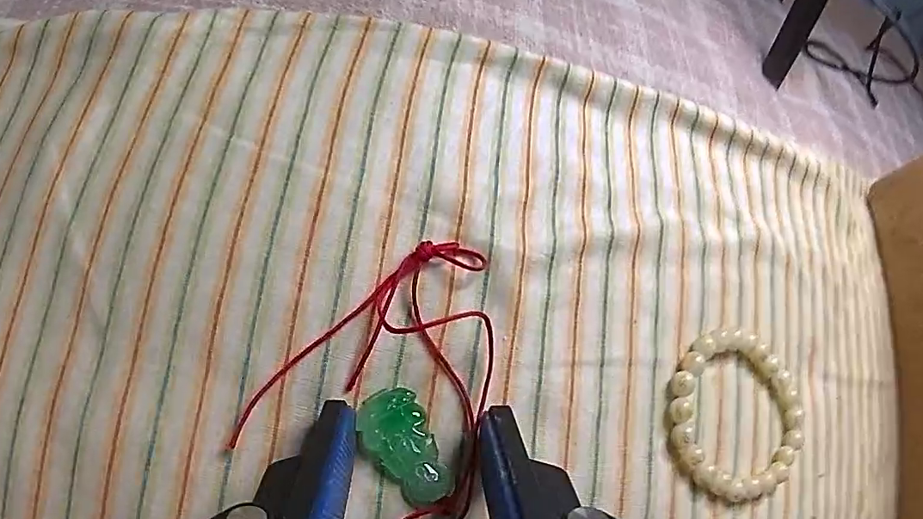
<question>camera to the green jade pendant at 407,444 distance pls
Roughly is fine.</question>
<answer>0.12 m.</answer>
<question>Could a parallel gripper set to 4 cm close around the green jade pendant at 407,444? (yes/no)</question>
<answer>yes</answer>
